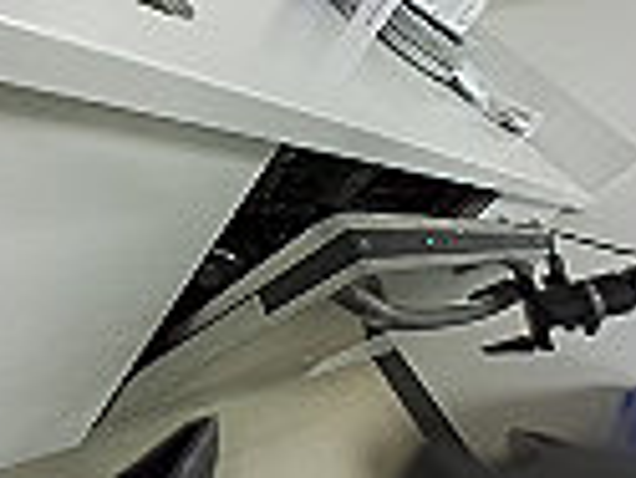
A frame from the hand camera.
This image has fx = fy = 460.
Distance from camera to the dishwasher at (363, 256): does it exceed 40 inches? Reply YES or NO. NO
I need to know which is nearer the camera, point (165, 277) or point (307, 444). It's point (165, 277).
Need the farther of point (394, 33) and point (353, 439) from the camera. Looks like point (353, 439).
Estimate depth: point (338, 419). That's 55.7 inches.
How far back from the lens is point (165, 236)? 17.8 inches from the camera.
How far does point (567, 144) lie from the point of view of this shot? It's roughly 52.2 inches from the lens.
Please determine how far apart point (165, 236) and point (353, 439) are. ~45.1 inches
